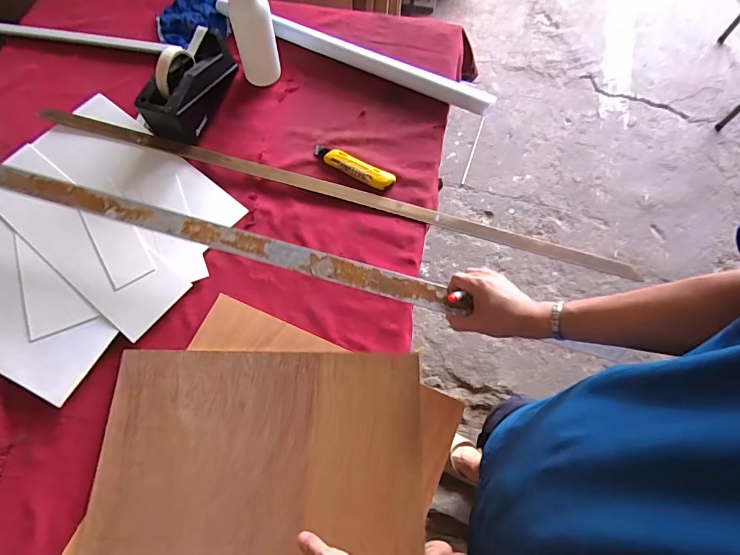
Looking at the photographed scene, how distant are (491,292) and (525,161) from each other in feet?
4.21

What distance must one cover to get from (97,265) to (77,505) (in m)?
0.34

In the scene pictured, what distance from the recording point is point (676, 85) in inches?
72.31

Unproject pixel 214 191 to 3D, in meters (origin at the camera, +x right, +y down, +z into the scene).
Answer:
(-0.265, -0.147, 0.729)

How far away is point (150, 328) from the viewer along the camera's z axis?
2.085 ft

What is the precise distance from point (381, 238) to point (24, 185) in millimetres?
549

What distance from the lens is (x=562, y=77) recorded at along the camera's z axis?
6.097 feet

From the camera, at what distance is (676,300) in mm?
450

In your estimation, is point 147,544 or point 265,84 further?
point 265,84

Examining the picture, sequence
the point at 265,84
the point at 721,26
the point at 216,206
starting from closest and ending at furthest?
the point at 216,206
the point at 265,84
the point at 721,26

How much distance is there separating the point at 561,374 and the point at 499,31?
1534 mm

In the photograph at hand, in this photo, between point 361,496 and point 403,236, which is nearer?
point 361,496

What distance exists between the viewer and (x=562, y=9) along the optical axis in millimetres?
2038

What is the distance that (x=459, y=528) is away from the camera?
1176 mm

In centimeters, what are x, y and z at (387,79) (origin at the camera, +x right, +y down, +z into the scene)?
(3.3, -37.7, 81.9)

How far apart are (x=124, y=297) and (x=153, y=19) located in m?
0.62

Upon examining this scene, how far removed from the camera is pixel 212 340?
62.7 centimetres

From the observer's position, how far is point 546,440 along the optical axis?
44.6 cm

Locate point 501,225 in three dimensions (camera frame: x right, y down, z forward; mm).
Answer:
(485, -194, 1599)

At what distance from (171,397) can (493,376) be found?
41.09 inches

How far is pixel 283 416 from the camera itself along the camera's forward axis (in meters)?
0.59

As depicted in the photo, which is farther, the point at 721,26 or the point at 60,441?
the point at 721,26

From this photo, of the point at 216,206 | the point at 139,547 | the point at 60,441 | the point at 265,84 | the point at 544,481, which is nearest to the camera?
the point at 544,481
